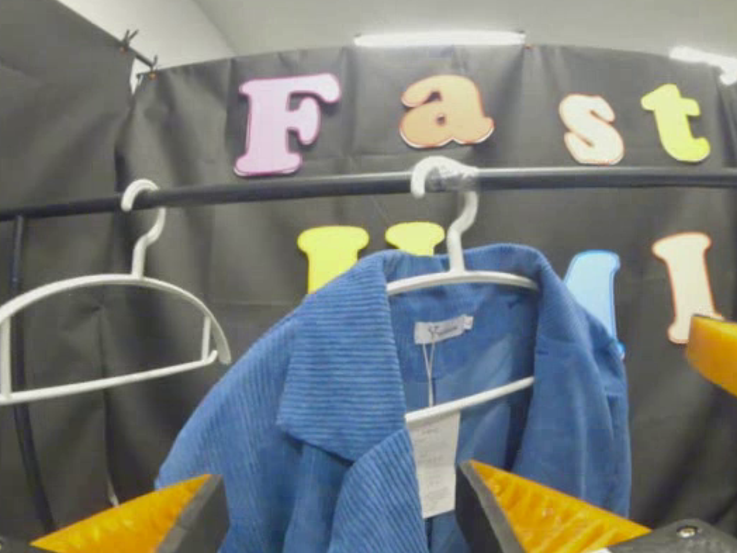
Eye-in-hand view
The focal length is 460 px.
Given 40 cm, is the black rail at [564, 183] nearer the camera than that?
yep
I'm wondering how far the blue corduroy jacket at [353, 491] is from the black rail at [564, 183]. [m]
0.281
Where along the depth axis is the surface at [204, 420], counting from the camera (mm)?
209
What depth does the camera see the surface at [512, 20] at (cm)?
211.1
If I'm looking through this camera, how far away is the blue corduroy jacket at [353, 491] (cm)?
20.6
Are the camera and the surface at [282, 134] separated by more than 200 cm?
nope
